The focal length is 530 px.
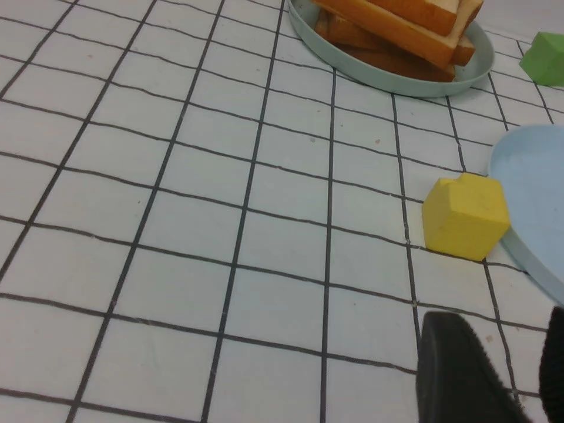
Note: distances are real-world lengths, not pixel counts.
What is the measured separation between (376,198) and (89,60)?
0.206m

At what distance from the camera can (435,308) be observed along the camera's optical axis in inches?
10.74

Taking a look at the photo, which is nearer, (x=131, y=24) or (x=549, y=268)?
(x=549, y=268)

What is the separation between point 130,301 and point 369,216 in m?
0.147

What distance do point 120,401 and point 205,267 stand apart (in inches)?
2.92

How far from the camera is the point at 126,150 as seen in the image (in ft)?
0.979

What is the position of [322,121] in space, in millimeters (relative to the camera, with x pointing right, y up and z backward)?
(29, 63, -370)

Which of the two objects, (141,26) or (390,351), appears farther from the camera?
(141,26)

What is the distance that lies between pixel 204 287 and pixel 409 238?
0.418ft

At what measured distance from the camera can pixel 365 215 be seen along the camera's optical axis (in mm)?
311

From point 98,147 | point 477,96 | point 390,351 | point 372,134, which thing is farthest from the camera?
point 477,96

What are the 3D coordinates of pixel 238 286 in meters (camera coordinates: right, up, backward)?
(-0.020, -0.035, -0.249)

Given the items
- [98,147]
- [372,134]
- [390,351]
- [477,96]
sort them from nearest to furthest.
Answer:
[390,351], [98,147], [372,134], [477,96]

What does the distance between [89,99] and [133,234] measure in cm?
11.1

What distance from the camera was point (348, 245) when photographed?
289 mm

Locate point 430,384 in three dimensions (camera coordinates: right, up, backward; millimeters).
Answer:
(28, -33, -100)

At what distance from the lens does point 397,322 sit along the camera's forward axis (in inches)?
10.17

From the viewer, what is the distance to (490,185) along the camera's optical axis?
30.4 cm

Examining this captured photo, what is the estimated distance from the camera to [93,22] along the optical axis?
38.7 centimetres

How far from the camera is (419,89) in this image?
409mm

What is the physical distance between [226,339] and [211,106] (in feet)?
0.574

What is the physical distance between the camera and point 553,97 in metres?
0.487
